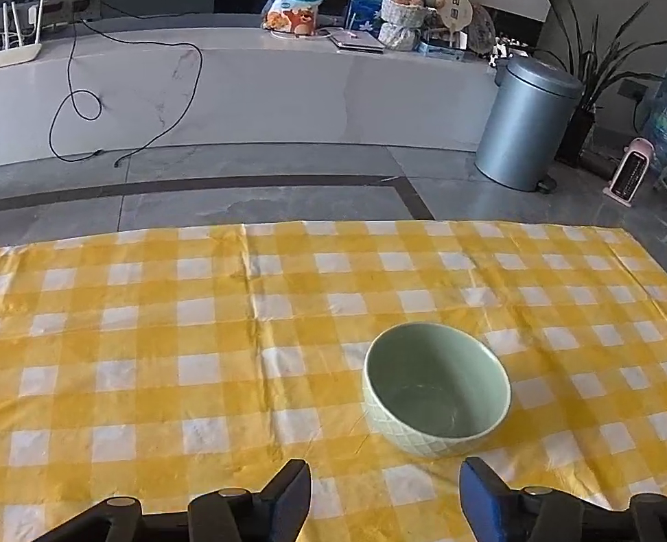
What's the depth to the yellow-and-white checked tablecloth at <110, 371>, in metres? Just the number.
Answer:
0.33
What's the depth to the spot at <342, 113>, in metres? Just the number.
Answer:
1.47
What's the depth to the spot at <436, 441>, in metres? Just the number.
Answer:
0.27
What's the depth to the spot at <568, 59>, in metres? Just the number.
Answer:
1.67
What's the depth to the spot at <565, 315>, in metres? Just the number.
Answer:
0.45
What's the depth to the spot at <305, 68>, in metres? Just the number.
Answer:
1.35
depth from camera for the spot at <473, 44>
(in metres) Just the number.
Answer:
1.55
